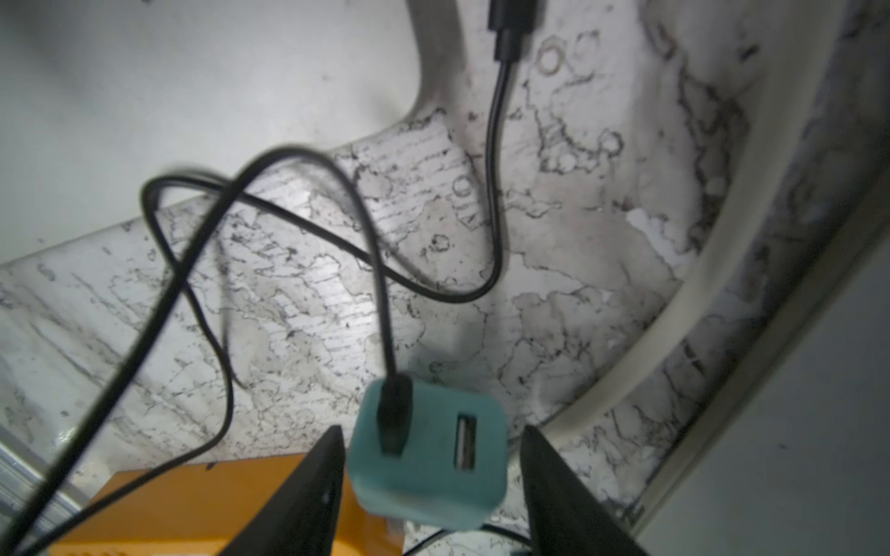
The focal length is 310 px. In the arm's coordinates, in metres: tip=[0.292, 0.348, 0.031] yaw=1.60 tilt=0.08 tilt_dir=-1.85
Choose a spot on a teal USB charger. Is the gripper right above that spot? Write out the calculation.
Teal USB charger: at (434, 482)
Going straight down, the gripper lands at: (436, 447)
Error right in the image: about 0.000 m
Error up in the image: about 0.002 m
Image right, in the arm's axes = (cos(yaw), sin(yaw)) = (cos(1.60), sin(1.60)) = (-0.029, 1.000)
Image up, in the arm's axes = (-sin(yaw), cos(yaw)) = (-1.000, -0.029)
Move = error right * image right + error up * image up = 0.000 * (-0.029, 1.000) + 0.002 * (-1.000, -0.029) = (-0.002, 0.000) m
Goal = tip + move = (0.292, 0.348) + (-0.002, 0.000) = (0.290, 0.348) m
Distance to move = sqrt((-0.002)^2 + 0.000^2) = 0.002 m
Lined up (within 0.02 m)? 0.002 < 0.02, so yes
